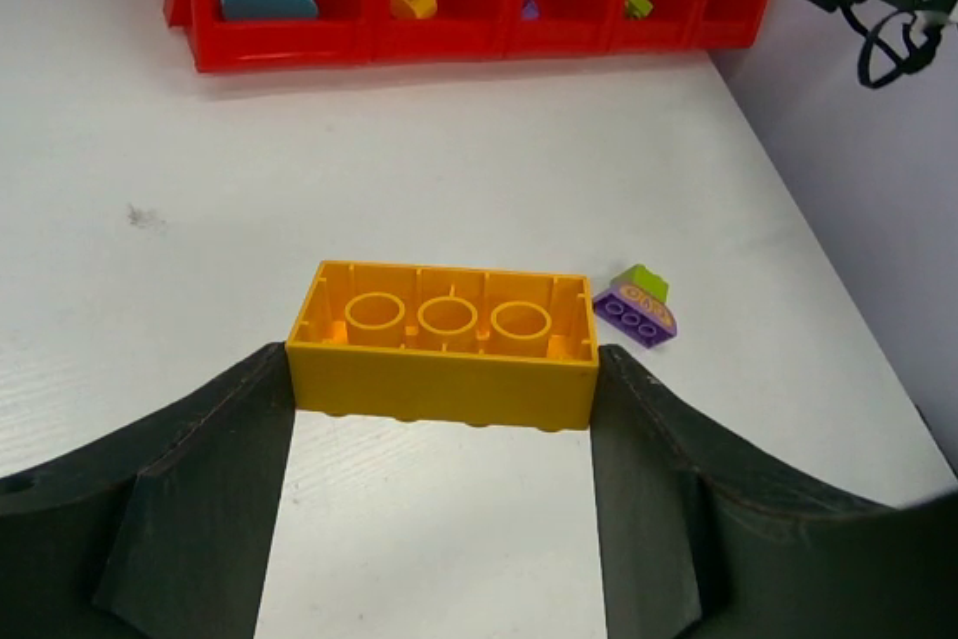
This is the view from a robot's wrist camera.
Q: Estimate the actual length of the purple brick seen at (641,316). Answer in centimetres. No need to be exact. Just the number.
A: 6
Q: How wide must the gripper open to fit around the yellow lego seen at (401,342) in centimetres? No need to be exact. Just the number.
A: 3
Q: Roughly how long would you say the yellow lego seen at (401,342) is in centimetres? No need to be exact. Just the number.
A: 6
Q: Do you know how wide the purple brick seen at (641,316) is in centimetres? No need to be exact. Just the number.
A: 3
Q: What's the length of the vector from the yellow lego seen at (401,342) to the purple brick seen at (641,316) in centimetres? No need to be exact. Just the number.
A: 38
